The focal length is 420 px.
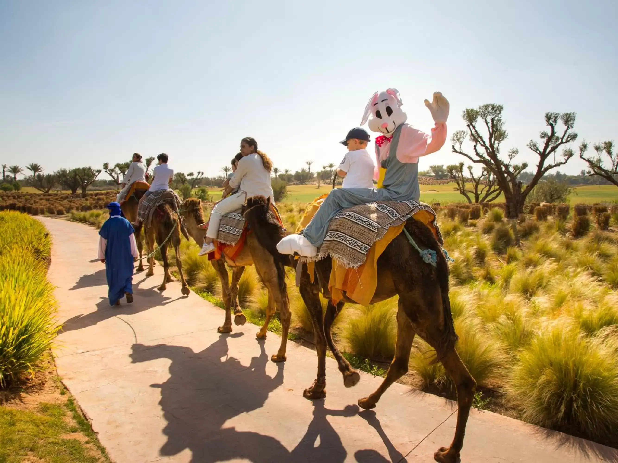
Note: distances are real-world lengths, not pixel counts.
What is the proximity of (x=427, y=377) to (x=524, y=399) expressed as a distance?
3.33 feet

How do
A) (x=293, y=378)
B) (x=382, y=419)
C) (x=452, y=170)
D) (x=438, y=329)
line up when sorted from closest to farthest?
(x=438, y=329), (x=382, y=419), (x=293, y=378), (x=452, y=170)

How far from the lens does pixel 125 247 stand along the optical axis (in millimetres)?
8167

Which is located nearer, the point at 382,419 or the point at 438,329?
the point at 438,329

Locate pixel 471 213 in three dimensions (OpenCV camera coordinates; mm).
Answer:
(8410, -916, 21407)

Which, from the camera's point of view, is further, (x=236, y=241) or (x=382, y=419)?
(x=236, y=241)

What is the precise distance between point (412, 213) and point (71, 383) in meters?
4.12

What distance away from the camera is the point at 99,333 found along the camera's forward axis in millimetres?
6567

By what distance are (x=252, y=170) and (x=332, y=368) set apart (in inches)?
123

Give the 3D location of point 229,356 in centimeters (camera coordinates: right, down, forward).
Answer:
(-109, 171, 577)

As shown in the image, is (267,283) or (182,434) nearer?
(182,434)

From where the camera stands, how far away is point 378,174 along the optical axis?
14.1 feet

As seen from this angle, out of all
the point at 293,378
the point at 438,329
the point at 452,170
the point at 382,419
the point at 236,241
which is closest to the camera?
the point at 438,329

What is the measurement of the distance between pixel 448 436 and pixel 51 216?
37.0 m

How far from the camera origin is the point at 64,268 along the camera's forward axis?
1160 cm

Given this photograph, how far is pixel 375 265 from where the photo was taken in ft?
11.9

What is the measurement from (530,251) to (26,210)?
1498 inches

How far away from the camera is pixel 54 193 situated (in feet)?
245

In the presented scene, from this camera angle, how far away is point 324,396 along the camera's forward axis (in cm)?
454

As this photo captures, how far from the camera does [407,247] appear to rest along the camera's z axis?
359cm

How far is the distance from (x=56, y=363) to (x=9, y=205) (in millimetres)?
40300

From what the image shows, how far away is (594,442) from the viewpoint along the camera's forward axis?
3.62m

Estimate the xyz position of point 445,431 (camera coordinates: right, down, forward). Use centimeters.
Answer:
(125, 184, 382)
